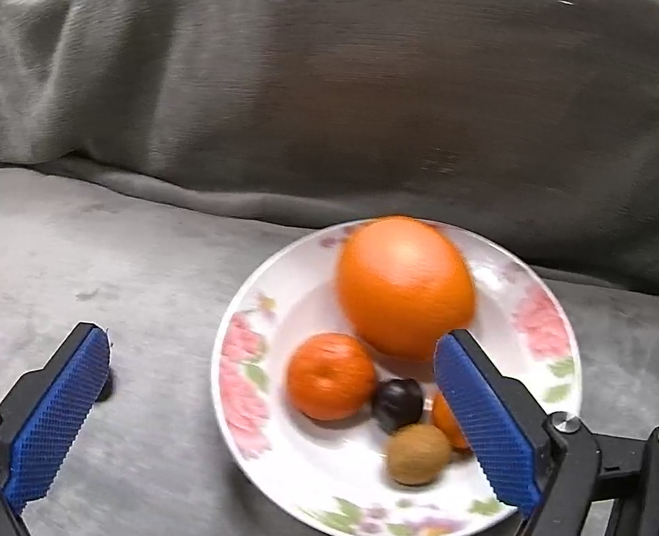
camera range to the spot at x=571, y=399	17 cm
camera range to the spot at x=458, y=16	17 cm
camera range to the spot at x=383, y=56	19 cm
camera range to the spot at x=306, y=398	18 cm
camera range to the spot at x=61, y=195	31 cm
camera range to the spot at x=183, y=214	29 cm
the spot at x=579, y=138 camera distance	19 cm
